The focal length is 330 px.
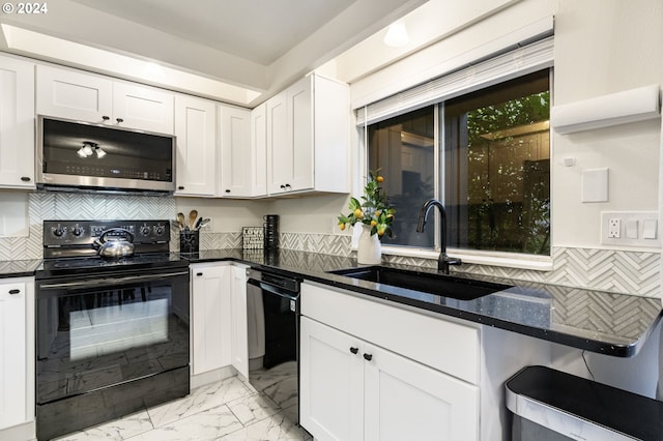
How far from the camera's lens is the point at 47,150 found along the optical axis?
2072 mm

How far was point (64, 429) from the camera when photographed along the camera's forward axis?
6.13ft

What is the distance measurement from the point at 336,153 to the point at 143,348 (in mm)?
1814

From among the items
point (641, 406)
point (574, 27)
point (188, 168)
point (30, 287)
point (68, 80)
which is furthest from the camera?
point (188, 168)

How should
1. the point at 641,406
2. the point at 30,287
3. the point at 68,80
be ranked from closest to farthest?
the point at 641,406 < the point at 30,287 < the point at 68,80

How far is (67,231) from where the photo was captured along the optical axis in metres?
2.36

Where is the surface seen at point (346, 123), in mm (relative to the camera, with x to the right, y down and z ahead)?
(112, -723, 2492)

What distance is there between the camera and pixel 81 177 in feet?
7.13

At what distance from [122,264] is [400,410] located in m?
1.79

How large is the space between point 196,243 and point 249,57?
5.12 ft

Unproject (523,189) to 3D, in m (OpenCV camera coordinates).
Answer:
(0.96, -0.15, 1.67)

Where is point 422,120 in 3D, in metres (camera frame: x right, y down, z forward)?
(0.59, -0.65, 2.17)

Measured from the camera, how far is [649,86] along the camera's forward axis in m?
1.19

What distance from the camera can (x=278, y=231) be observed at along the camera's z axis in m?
3.22

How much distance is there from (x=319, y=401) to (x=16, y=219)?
2316 mm

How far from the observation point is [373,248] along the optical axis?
2.05 m

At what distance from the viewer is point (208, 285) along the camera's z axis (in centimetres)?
240

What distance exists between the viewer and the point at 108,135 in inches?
90.2

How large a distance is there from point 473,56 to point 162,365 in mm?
2610

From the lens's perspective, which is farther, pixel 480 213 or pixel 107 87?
pixel 107 87

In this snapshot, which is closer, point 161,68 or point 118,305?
point 118,305

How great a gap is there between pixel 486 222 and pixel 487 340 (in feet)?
3.15
